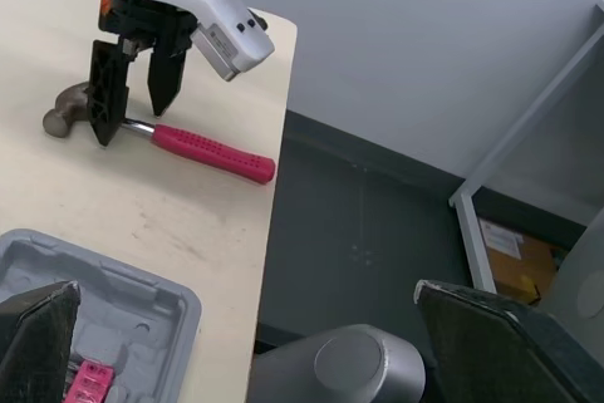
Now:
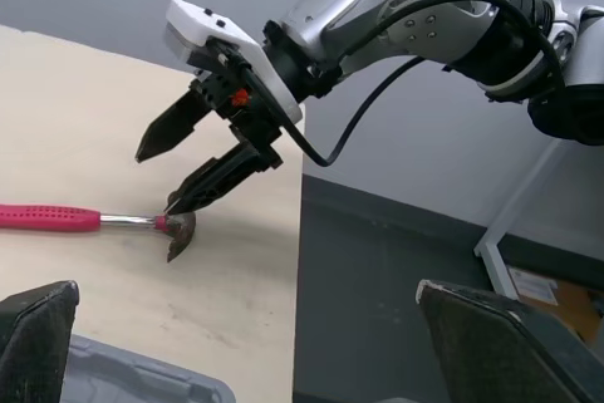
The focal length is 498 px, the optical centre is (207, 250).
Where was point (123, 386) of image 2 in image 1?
[89, 287]
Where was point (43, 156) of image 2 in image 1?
[16, 51]
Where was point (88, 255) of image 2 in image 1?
[60, 157]
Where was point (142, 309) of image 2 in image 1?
[113, 215]
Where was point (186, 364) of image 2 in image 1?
[154, 272]
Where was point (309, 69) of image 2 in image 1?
moved
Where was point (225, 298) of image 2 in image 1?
[199, 211]
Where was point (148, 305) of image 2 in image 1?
[120, 212]
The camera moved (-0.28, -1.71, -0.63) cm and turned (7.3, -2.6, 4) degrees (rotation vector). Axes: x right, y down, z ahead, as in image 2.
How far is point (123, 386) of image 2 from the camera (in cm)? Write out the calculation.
Match in image 1: (89, 287)
Lens distortion: small
Corrected for the turn = (89, 287) rotated by (-7.3, 2.6, -4) degrees = (116, 359)
Shift in y = 359 - 386 = -27 px
Pixels from centre = 359 - 250 = 109 px
Depth = (focal length · move down - pixels from centre · move ahead) / shift = (498 · (-1.71) - 109 · (-0.63)) / (-27) = (-851.58 - (-68.67)) / (-27) = -782.91 / (-27) = 29.0 cm
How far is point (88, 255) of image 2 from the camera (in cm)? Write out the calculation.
Match in image 1: (60, 157)
Lens distortion: small
Corrected for the turn = (60, 157) rotated by (-7.3, 2.6, -4) degrees = (82, 232)
Shift in y = 232 - 255 = -23 px
Pixels from centre = 232 - 250 = -18 px
Depth = (focal length · move down - pixels from centre · move ahead) / shift = (498 · (-1.71) - (-18) · (-0.63)) / (-23) = (-851.58 - 11.34) / (-23) = -862.92 / (-23) = 37.5 cm
